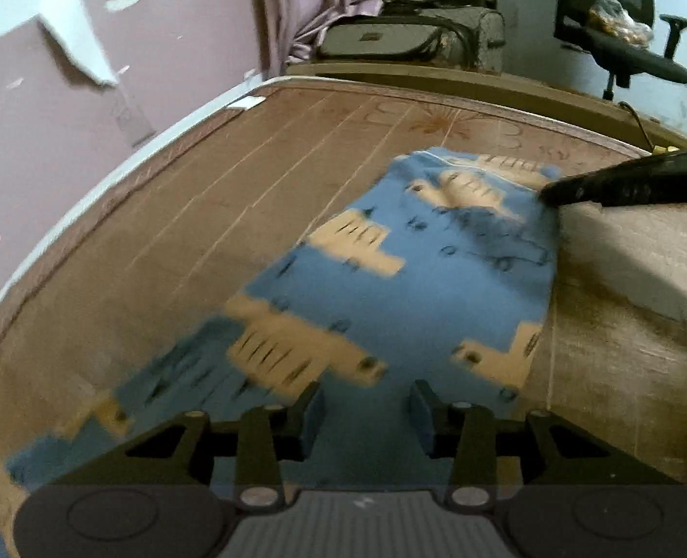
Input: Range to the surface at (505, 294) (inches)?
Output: 7.5 in
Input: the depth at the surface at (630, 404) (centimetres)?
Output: 13.6 cm
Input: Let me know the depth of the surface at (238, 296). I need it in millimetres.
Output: 208 mm
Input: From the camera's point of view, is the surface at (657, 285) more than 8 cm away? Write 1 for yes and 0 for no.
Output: 1
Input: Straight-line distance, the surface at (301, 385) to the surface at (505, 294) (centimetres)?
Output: 12.2 cm
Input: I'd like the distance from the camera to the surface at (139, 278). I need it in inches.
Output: 9.1 in
